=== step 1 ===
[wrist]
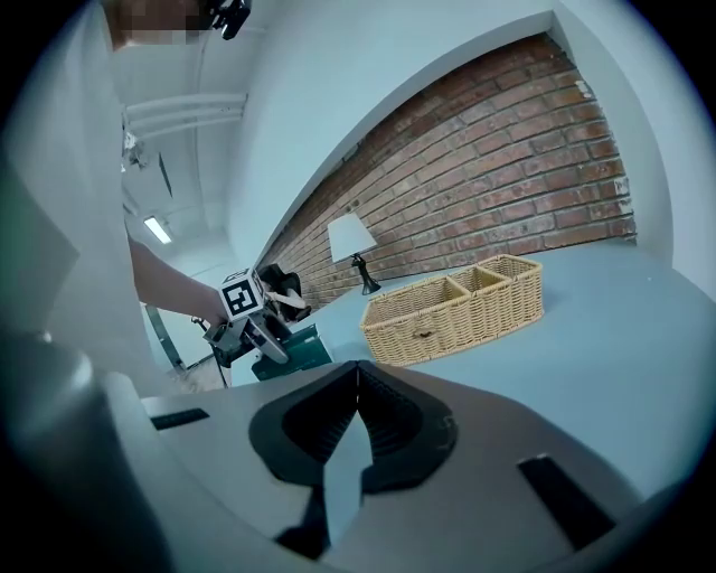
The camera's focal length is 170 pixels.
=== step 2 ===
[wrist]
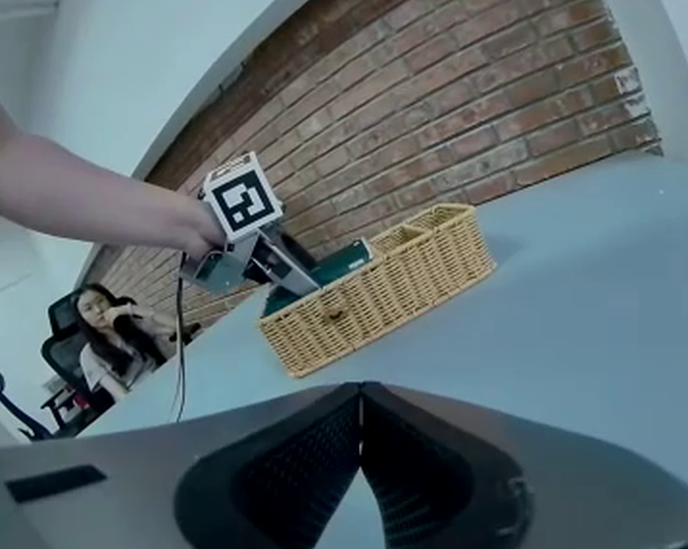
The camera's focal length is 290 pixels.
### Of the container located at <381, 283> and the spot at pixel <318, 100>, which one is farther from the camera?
The spot at pixel <318, 100>.

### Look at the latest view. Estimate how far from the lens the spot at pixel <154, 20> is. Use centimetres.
Approximately 68.2 cm.

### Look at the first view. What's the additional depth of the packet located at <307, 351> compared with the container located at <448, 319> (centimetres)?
Approximately 9.0 cm.

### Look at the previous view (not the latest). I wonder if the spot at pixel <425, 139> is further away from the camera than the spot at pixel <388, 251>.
Nope.

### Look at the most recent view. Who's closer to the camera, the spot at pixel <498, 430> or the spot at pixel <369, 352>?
The spot at pixel <498, 430>.

